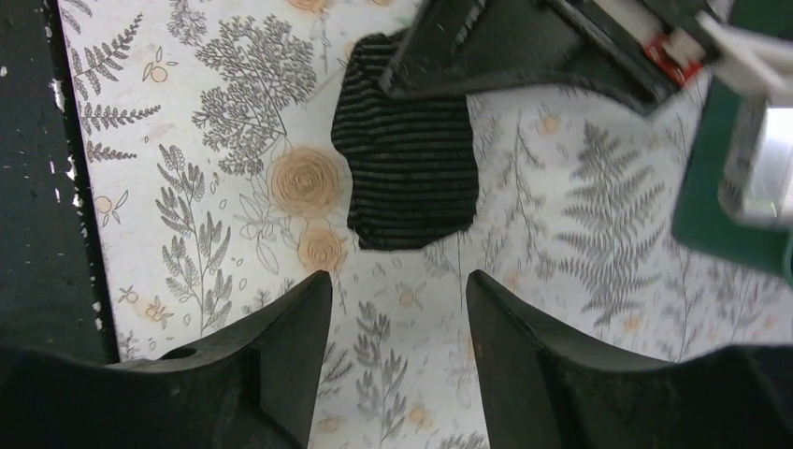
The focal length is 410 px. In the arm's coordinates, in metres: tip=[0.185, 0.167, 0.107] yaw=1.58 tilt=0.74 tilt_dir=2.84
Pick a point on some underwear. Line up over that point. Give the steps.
Underwear: pixel (403, 140)
Where the gripper would land: (366, 243)
Offset right in the image ≈ 0.018 m
Offset up in the image ≈ 0.052 m
Image right, in the arm's axes = (cos(yaw), sin(yaw)) = (cos(1.58), sin(1.58)) = (-0.009, 1.000)
Image up, in the arm's axes = (-sin(yaw), cos(yaw)) = (-1.000, -0.009)
Move = offset right × image right + offset up × image up = 0.018 × (-0.009, 1.000) + 0.052 × (-1.000, -0.009) = (-0.052, 0.018) m
Target = tip + move = (0.185, 0.167) + (-0.052, 0.018) = (0.133, 0.185) m
Distance to move = √((-0.052)² + 0.018²) = 0.055 m
Lined up before moving (within 0.02 m)? 0.055 ≥ 0.02, so no
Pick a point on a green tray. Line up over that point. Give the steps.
Green tray: pixel (758, 248)
Where the gripper would land: (366, 243)
Offset right in the image ≈ 0.242 m
Offset up in the image ≈ -0.013 m
Image right, in the arm's axes = (cos(yaw), sin(yaw)) = (cos(1.58), sin(1.58)) = (-0.009, 1.000)
Image up, in the arm's axes = (-sin(yaw), cos(yaw)) = (-1.000, -0.009)
Move = offset right × image right + offset up × image up = 0.242 × (-0.009, 1.000) + (-0.013) × (-1.000, -0.009) = (0.011, 0.242) m
Target = tip + move = (0.185, 0.167) + (0.011, 0.242) = (0.196, 0.409) m
Distance to move = √(0.011² + 0.242²) = 0.242 m
Lined up before moving (within 0.02 m)? 0.242 ≥ 0.02, so no
